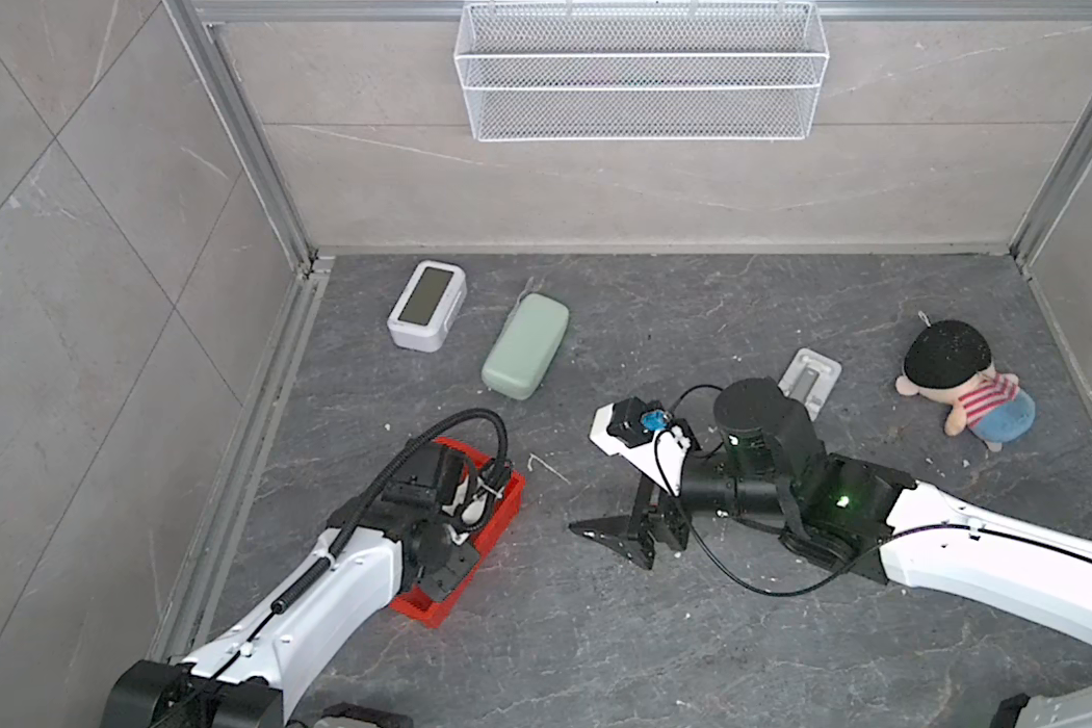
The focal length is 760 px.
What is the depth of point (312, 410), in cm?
105.1
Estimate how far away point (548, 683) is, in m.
0.822
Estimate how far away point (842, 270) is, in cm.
121.8
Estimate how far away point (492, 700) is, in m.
0.810
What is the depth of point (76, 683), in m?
0.768
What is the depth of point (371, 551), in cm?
58.5
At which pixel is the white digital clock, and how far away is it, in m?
(432, 299), 1.116 m
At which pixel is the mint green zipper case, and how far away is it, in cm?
(517, 365), 104.7 cm
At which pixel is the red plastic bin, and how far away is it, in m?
(412, 604), 0.811 m
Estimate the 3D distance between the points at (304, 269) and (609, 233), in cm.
51.3
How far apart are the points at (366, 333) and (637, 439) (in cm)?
66.1
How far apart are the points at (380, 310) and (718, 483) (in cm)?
70.8
